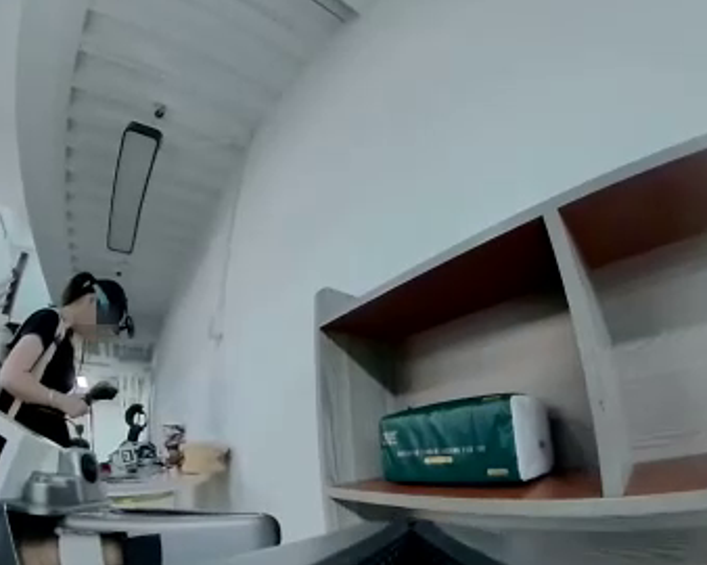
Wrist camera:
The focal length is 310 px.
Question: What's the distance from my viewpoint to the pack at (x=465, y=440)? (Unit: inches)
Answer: Approximately 9.1 in.

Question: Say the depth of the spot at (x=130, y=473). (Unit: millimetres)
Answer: Approximately 824 mm.

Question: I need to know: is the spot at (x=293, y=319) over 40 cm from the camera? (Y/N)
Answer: Y.

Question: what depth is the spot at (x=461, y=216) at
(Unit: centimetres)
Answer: Approximately 45.3 cm.

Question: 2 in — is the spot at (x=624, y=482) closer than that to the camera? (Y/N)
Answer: N.

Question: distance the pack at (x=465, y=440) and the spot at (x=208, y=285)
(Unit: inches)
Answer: Approximately 68.5 in.

